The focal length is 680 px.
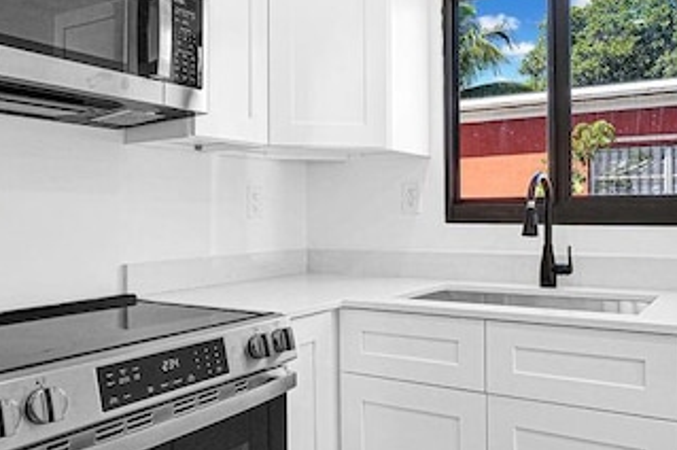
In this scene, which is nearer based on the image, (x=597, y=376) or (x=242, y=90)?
(x=597, y=376)

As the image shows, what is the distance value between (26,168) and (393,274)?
55.0 inches

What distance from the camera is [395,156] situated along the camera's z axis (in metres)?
2.71

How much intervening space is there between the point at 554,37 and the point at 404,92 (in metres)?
0.58

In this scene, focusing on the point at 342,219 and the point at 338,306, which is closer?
the point at 338,306

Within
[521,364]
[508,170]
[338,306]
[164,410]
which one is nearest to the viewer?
[164,410]

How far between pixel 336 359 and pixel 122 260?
2.45 feet

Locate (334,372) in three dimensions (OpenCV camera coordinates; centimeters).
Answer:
(-1, 45, 209)

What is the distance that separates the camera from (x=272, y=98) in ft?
7.50

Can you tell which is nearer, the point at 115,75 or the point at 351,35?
the point at 115,75

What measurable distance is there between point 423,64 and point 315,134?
1.94 ft

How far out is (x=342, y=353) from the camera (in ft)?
6.89

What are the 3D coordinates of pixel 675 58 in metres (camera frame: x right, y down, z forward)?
(1.14, -0.56, 2.20)

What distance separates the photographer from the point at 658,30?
7.35 feet

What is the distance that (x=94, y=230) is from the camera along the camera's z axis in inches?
83.0

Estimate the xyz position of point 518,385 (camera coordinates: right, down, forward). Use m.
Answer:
(0.48, 0.42, 1.78)

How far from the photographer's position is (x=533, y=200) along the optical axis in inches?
88.4

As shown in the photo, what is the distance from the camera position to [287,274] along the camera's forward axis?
285 cm

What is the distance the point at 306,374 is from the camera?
1.98 m

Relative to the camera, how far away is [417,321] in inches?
77.2

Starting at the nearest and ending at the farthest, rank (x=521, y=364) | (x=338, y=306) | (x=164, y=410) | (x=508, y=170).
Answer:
(x=164, y=410) → (x=521, y=364) → (x=338, y=306) → (x=508, y=170)

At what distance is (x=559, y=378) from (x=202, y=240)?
1.35 metres

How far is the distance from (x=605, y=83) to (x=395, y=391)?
51.5 inches
